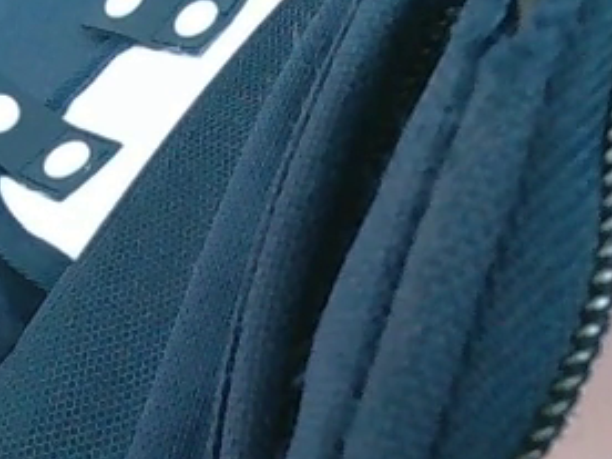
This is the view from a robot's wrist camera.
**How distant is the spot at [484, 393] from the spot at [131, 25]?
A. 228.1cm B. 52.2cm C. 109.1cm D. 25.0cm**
D

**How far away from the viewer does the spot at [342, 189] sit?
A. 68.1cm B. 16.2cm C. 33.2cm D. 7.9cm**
D

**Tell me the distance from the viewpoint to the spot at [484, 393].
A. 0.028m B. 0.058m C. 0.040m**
B

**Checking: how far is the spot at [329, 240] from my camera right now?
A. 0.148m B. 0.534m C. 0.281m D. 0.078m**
D

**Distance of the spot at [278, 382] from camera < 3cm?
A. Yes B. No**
B

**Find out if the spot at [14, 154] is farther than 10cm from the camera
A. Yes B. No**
A

